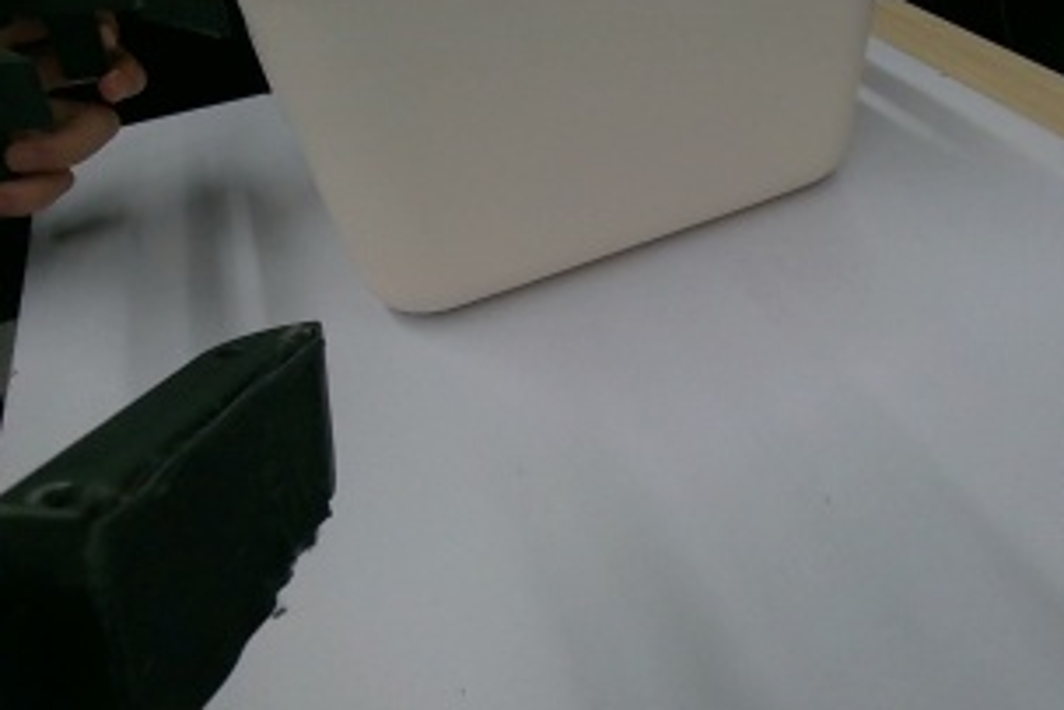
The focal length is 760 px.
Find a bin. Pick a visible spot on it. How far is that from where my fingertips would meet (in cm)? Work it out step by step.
Where the fingertips would meet: at (685, 334), depth: about 11.2 cm
Bin: at (558, 43), depth: about 26.3 cm
Ahead = object depth - fingertip depth = 26.3 - 11.2 = 15.1 cm
Right of the fingertips: about -3.2 cm
Down from the fingertips: about -9.2 cm
Distance = sqrt(ahead^2 + right^2 + down^2) = sqrt(15.1^2 + (-3.2)^2 + (-9.2)^2) = 18.0 cm
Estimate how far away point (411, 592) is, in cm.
23.5
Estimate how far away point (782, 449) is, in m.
0.266
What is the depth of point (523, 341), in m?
0.314
